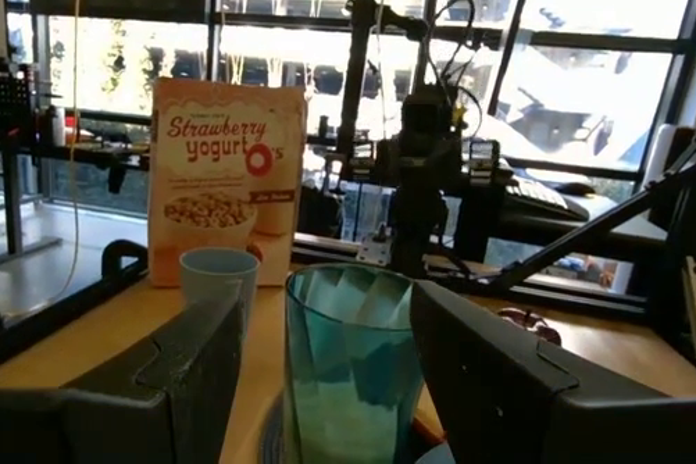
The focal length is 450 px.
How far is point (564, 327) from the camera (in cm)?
61.1
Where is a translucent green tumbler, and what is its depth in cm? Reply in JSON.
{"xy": [353, 382], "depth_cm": 21.7}
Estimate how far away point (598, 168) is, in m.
3.187
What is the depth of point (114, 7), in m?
3.442
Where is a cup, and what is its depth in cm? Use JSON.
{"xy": [217, 261], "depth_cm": 46.4}
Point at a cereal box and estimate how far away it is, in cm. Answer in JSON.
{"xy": [227, 128], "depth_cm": 58.4}
